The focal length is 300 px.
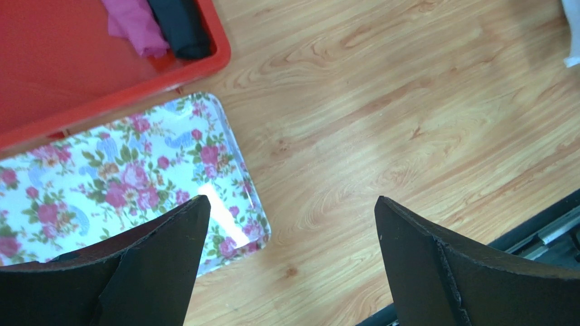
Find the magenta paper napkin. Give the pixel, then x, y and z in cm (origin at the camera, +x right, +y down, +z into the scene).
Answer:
(136, 24), at (-17.8, -16.1, 33.0)

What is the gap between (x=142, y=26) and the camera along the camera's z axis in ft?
1.088

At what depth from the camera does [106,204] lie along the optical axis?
36.2cm

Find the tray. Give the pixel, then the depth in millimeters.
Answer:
(136,177), 366 millimeters

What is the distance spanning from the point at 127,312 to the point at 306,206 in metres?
0.332

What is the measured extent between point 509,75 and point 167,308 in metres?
0.537

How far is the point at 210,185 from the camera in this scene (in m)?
0.380

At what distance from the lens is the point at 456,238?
92mm

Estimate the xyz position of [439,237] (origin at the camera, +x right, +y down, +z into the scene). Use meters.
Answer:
(0.045, 0.022, 0.091)

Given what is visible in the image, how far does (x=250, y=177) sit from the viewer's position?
390 millimetres

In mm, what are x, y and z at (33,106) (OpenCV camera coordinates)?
(-310, -71, 347)

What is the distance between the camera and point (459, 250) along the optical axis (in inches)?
3.19

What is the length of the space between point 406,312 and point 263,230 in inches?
11.54

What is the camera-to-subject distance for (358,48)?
40.7 centimetres

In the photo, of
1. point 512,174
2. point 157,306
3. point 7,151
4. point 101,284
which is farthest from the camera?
point 512,174

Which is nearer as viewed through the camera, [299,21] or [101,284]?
[101,284]

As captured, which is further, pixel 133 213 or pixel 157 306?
pixel 133 213

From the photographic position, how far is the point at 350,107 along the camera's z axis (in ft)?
1.335

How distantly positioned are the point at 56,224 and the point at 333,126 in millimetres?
370

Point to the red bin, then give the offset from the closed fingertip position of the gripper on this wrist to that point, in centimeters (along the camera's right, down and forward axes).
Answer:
(68, 54), offset (-27.1, -15.3, 20.2)
